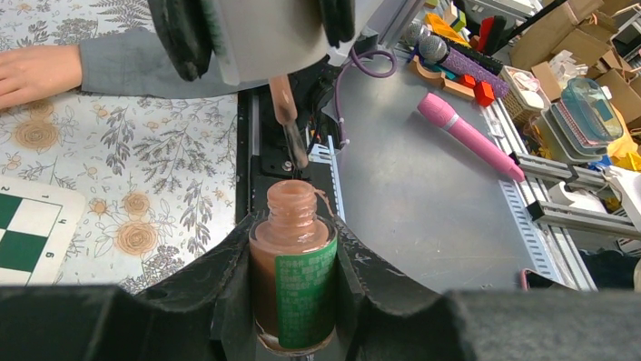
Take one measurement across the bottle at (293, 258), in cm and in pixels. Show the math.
Real size ≈ 5.0 cm
Edges: (293, 180), (293, 355)
Apparent size = 355 - 180 = 175 px
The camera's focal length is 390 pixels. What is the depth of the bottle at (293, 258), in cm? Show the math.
Distance from the camera = focal length * real size / apparent size = 390 * 5.0 / 175 = 11.1 cm
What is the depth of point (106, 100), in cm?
50.6
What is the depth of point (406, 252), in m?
0.54
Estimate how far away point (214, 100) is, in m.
0.58
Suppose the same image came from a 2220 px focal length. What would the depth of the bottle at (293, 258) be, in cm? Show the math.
Distance from the camera = focal length * real size / apparent size = 2220 * 5.0 / 175 = 63.4 cm
